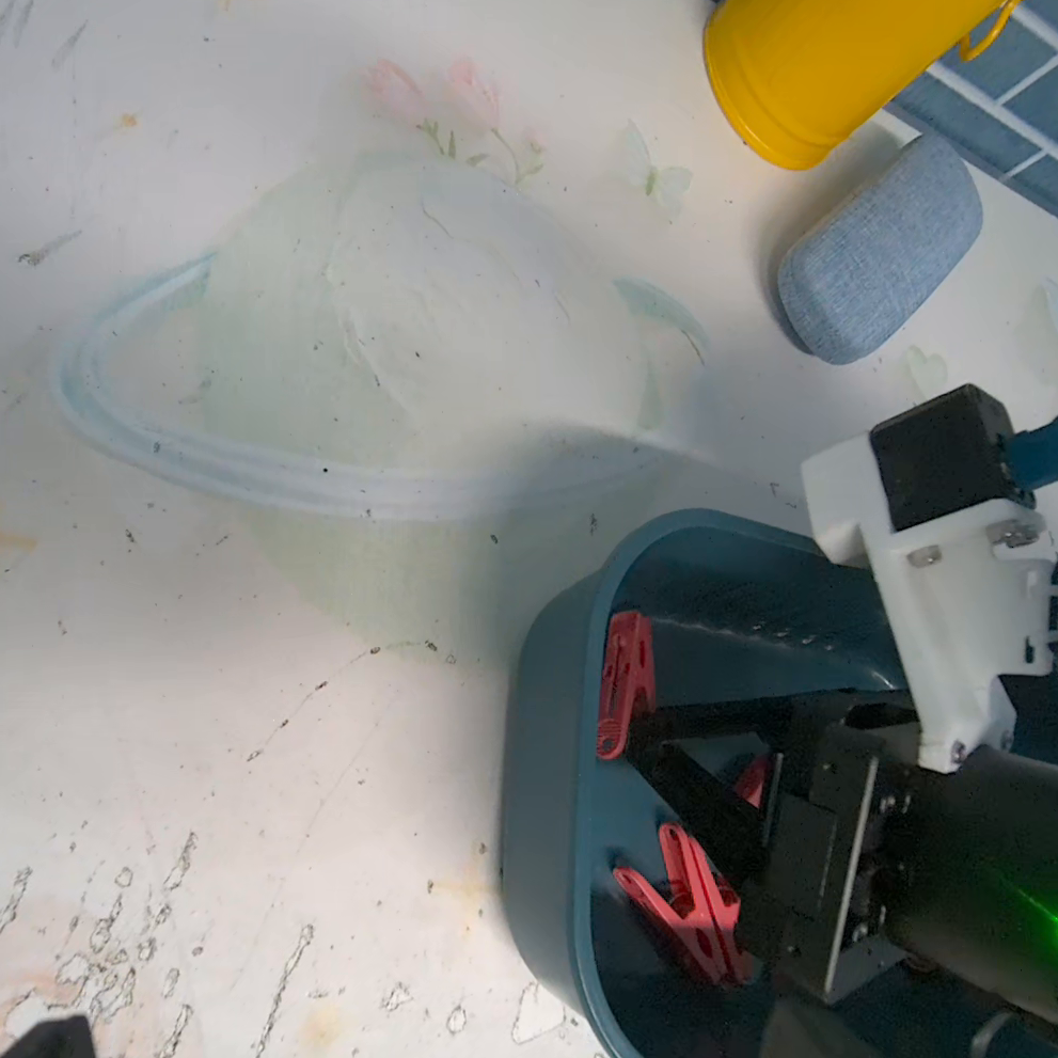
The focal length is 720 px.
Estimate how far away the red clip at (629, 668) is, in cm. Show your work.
Physical size ≈ 4.9 cm
Edges: (622, 751), (635, 612)
Apparent size = √((635 − 622)² + (751 − 612)²) = 140 px
Depth = focal length × physical size / apparent size = 720 × 4.9 / 140 = 25.2 cm
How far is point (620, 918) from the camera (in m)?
0.270
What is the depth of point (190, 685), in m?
0.227
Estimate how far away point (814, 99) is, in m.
0.341
